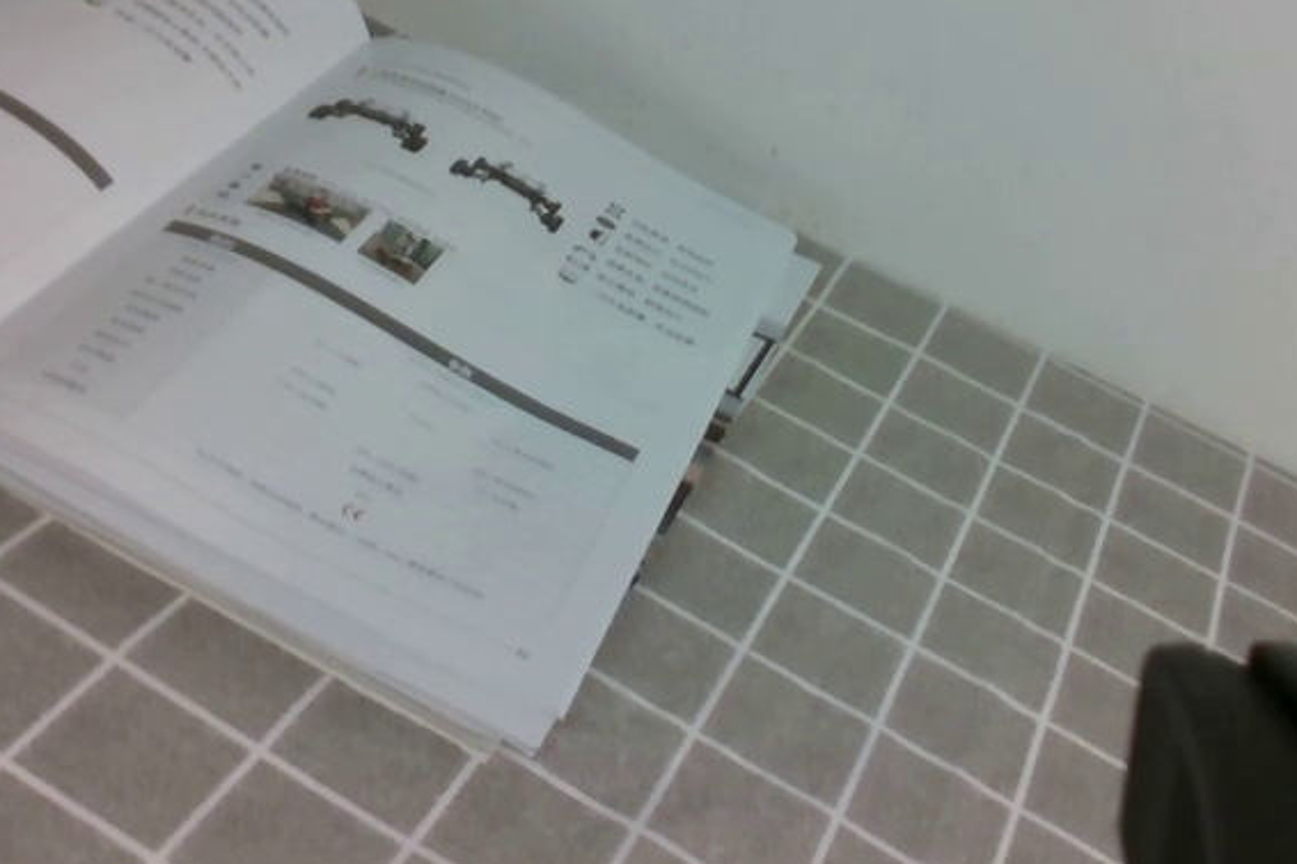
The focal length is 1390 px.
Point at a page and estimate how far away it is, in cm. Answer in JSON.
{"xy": [420, 365], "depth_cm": 46.6}
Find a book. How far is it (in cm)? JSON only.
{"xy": [333, 321], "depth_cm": 46.5}
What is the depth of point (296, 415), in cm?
43.2
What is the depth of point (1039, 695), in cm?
45.9
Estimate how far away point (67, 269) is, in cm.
44.5
